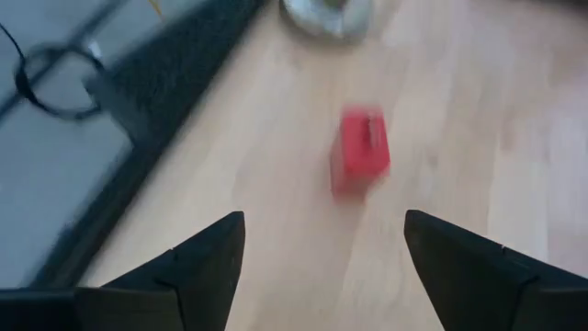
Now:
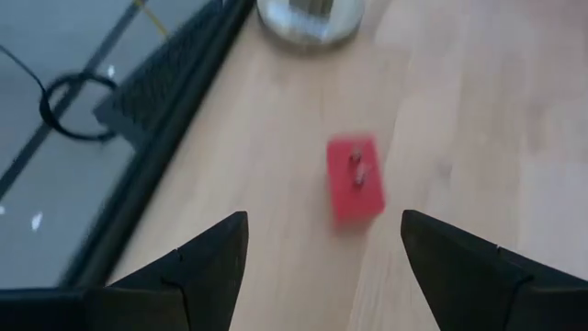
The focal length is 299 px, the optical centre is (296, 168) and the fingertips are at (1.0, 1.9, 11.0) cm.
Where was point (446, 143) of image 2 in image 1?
[435, 135]
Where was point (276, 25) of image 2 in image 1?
[295, 12]
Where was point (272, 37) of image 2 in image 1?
[290, 25]
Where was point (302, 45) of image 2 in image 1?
[318, 35]
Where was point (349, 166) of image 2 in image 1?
[362, 132]
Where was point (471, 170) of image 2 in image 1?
[454, 160]
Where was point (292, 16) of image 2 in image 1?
[311, 5]
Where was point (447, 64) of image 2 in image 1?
[441, 69]
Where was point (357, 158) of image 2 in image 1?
[373, 119]
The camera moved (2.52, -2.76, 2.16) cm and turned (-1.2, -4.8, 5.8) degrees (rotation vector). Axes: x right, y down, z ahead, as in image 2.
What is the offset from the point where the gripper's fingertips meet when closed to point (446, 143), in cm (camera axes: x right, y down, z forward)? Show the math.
In image 1: (435, 135)
Lens distortion: small
Without the rotation = (435, 135) rotated by (1.2, 4.8, -5.8) degrees = (463, 111)
Disparity in y = 111 - 143 = -32 px
Pixels from centre = 111 - 168 = -57 px
Depth = (focal length * move down - pixels from centre * move ahead) / disparity = (299 * (-2.76) - (-57) * 2.16) / (-32) = (-825.24 - (-123.12)) / (-32) = -702.12 / (-32) = 21.9 cm
Right of the camera = (x - centre x) * depth / focal length = (446 - 296) * 21.9 / 299 = 11.0 cm
Down from the camera = (y - centre y) * depth / focal length = (143 - 168) * 21.9 / 299 = -1.8 cm
Offset = (right, down, depth) - fingertips = (11.0, -1.8, 21.9) - (1.0, 1.9, 11.0) = (10.0, -3.7, 10.9) cm
Is that point where the fingertips would close? no
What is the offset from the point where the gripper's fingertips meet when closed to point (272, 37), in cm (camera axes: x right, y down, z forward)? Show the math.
In image 1: (290, 25)
Lens distortion: small
Without the rotation = (290, 25) rotated by (1.2, 4.8, -5.8) degrees = (300, 17)
Disparity in x = 300 - 272 = 28 px
Pixels from centre = 300 - 296 = 4 px
Depth = (focal length * move right - pixels from centre * move ahead) / disparity = (299 * 2.52 - 4 * 2.16) / 28 = (753.48 - 8.64) / 28 = 744.84 / 28 = 26.6 cm
Right of the camera = (x - centre x) * depth / focal length = (272 - 296) * 26.6 / 299 = -2.1 cm
Down from the camera = (y - centre y) * depth / focal length = (37 - 168) * 26.6 / 299 = -11.7 cm
Offset = (right, down, depth) - fingertips = (-2.1, -11.7, 26.6) - (1.0, 1.9, 11.0) = (-3.1, -13.6, 15.6) cm
Is that point where the fingertips would close? no
